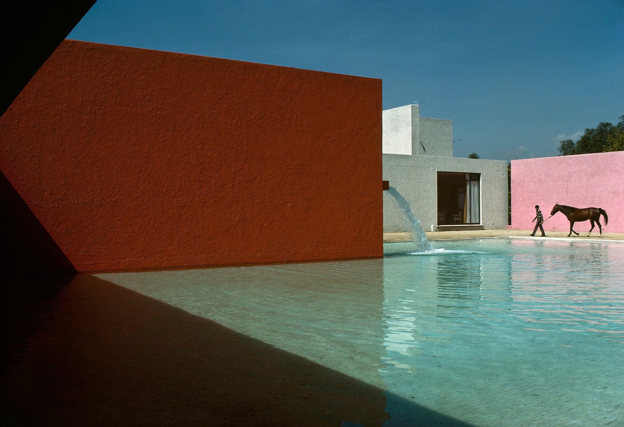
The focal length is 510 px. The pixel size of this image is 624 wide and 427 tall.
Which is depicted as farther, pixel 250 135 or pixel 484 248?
pixel 484 248

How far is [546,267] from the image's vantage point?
28.5ft

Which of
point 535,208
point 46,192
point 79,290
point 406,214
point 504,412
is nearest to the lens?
point 504,412

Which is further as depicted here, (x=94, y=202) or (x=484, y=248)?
(x=484, y=248)

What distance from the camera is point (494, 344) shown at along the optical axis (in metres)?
3.85

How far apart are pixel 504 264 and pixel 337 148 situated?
3.87 m

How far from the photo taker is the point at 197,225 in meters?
9.08

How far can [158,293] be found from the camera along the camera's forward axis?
6.32 metres

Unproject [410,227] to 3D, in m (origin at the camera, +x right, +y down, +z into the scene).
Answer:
(3.81, 0.55, 19.67)

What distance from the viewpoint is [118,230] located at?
857cm

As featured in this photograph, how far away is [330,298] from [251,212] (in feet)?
13.2

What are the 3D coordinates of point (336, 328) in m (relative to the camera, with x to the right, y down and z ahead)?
(0.21, 0.99, 4.38)

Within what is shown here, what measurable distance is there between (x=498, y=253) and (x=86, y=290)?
350 inches

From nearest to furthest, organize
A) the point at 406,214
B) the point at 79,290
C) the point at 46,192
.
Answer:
the point at 79,290 → the point at 46,192 → the point at 406,214

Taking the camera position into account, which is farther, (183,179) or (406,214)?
(406,214)

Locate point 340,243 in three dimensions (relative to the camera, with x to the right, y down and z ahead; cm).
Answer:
(57, 61, 1029)

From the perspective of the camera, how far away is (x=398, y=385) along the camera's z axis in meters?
3.02

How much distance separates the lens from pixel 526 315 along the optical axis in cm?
484

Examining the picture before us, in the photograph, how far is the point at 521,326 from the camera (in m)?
4.41

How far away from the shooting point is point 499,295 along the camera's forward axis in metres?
5.97

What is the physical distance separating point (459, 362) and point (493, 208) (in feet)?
69.5

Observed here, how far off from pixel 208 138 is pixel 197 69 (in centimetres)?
125

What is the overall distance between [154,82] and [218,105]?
1.17 m
